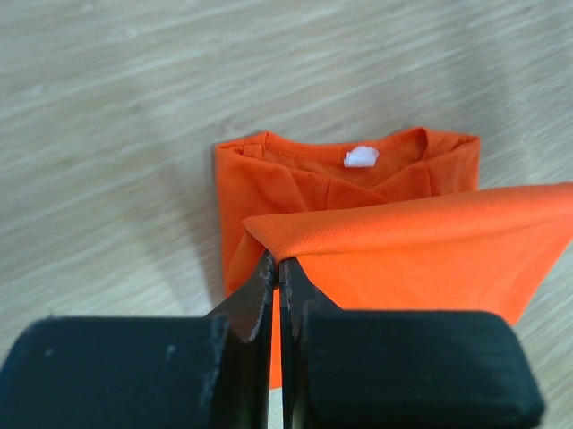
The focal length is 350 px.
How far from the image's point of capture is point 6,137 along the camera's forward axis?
20.9 cm

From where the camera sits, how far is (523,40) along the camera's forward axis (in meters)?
0.34

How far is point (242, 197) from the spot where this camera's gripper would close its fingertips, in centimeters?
11.2

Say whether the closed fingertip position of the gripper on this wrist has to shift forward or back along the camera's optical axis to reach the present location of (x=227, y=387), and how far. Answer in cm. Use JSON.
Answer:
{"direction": "back", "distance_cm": 11.0}

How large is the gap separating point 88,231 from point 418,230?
0.21m

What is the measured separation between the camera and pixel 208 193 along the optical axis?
253mm

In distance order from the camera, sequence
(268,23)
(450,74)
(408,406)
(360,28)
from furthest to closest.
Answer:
(450,74), (360,28), (268,23), (408,406)

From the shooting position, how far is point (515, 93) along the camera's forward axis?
34.7cm

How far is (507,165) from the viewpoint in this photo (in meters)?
0.35

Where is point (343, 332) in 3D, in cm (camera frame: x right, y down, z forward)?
(0.5, 1.1, 3.3)

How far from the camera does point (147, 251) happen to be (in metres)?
0.24

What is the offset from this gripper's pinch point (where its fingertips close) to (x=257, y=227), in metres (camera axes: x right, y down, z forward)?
(-0.009, -0.014, 0.001)

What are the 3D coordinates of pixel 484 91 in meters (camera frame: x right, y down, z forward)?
(0.189, -0.120, 0.334)

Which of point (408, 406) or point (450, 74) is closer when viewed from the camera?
point (408, 406)

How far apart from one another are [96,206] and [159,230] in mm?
43

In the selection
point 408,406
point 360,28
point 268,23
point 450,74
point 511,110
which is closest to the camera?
point 408,406

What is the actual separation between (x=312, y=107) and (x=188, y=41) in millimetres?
100

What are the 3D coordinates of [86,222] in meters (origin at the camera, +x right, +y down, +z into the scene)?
(-0.131, 0.004, 0.227)

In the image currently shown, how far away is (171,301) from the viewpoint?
0.823 feet

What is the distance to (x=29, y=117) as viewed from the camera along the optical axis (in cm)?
21.1

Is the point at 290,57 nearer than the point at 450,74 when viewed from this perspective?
Yes

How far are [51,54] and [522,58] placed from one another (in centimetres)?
40.6

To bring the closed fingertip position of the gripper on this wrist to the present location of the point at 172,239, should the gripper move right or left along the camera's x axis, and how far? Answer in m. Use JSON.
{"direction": "left", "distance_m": 0.078}

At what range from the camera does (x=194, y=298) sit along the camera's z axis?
256 millimetres

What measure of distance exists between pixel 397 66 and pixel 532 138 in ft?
0.59

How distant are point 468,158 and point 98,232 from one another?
0.31 m

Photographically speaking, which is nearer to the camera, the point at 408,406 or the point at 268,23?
the point at 408,406
